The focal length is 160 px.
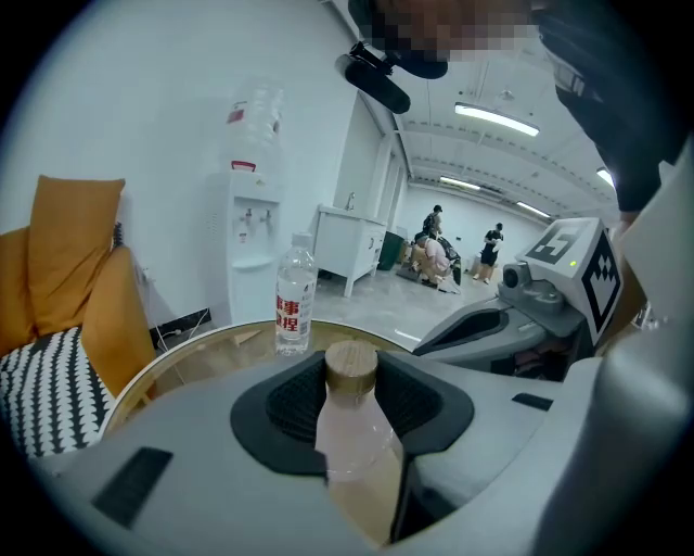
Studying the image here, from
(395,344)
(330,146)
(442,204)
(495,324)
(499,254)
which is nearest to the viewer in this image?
(495,324)

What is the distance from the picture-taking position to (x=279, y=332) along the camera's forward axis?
0.283 meters

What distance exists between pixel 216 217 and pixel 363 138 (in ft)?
8.639

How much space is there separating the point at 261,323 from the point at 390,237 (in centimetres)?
249.2

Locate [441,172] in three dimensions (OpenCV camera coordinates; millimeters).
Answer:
(2724, -2929, 3856)

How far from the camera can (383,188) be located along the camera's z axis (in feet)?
10.570

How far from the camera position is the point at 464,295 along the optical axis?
2562mm

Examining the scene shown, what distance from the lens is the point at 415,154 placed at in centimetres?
375.4

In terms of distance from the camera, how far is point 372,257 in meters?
2.104

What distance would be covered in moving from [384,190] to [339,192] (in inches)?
85.61

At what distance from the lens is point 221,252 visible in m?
0.624

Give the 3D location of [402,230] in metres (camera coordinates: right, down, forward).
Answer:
(1.797, -1.395, 5.000)

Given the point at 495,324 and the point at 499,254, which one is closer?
the point at 495,324

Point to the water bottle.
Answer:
[294,299]

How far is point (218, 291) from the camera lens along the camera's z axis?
2.373ft

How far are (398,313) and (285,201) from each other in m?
1.460

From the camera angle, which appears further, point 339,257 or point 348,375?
point 339,257

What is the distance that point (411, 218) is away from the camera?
5.336 m
